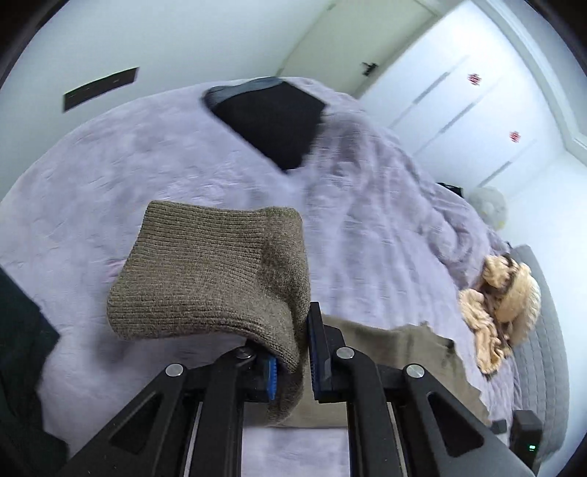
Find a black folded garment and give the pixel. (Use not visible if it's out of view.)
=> <271, 117>
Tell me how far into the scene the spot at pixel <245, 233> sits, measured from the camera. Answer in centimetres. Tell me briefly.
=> Estimated at 11.7 centimetres.
